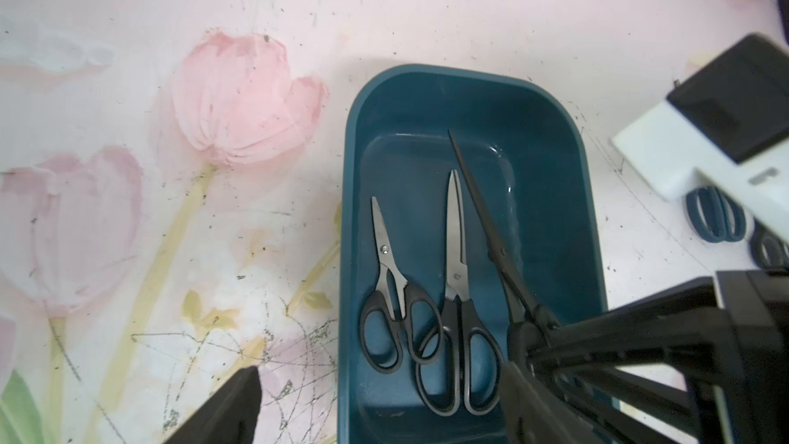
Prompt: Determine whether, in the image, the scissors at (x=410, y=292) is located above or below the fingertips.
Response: above

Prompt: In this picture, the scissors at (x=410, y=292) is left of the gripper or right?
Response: right

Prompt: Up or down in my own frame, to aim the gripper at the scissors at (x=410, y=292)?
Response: down

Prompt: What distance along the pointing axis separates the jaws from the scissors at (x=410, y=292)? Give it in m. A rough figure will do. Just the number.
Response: 0.11

